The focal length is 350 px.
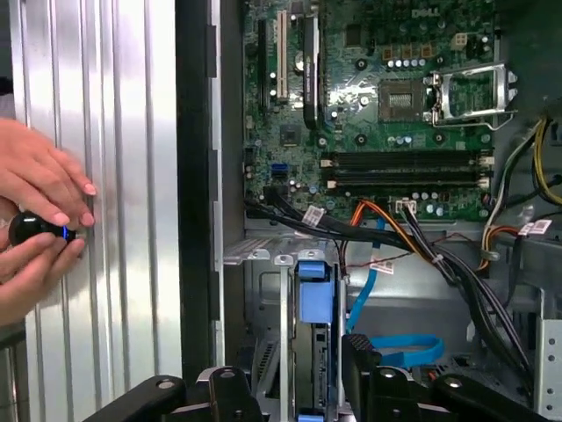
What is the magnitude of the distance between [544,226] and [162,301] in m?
0.38

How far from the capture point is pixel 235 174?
1.076 feet

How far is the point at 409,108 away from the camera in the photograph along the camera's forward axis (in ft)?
1.11

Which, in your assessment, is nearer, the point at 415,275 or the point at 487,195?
the point at 487,195

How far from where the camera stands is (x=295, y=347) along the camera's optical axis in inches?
9.11

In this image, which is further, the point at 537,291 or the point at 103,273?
the point at 103,273

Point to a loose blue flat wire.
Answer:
[413,358]

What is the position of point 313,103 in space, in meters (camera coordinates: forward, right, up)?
(0.286, 0.028, 0.092)

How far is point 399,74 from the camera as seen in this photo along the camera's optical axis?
0.34 m

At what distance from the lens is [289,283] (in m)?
0.23

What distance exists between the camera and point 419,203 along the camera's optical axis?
0.34 metres

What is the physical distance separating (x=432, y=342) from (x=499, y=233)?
0.458 ft

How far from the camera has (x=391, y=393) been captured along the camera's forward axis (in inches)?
4.00

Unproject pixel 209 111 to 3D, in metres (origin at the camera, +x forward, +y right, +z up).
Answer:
(0.214, -0.043, 0.064)

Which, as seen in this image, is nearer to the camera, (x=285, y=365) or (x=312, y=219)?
(x=285, y=365)

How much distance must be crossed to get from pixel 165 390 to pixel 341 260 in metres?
0.22

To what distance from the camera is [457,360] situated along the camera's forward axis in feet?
1.16

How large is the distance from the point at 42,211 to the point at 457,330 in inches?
17.65
